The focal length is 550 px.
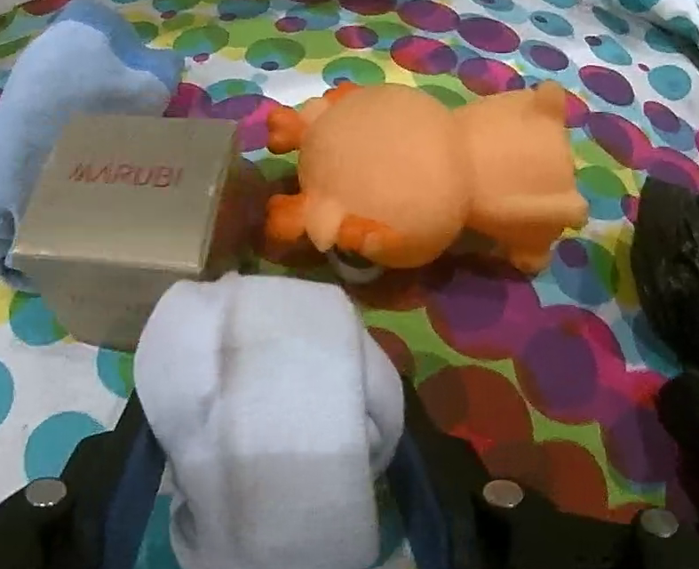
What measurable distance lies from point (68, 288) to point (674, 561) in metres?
0.13

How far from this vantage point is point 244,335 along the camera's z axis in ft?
0.29

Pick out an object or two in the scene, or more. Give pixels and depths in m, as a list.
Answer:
- white rolled sock [266,420]: 0.084 m
- beige MARUBI box [132,211]: 0.107 m
- orange toy pig [434,184]: 0.125 m
- blue cloth [52,126]: 0.124 m

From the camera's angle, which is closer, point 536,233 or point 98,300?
point 98,300

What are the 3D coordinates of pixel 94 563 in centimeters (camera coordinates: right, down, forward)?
(-3.5, 4.1, 6.5)

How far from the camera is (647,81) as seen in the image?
0.720ft

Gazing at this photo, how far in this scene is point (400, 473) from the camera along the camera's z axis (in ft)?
0.33

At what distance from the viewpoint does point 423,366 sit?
140mm

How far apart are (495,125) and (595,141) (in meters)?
0.09

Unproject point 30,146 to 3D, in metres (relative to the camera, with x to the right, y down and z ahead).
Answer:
(-0.081, -0.035, 0.119)

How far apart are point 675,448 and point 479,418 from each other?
61mm

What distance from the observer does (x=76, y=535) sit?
0.223ft

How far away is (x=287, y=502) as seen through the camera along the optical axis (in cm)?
8.4

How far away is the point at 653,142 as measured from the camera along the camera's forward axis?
0.640ft

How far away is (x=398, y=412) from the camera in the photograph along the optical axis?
102 mm

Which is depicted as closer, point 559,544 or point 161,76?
point 559,544

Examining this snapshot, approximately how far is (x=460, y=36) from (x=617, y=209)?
0.11 m

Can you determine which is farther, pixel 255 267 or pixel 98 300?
pixel 255 267
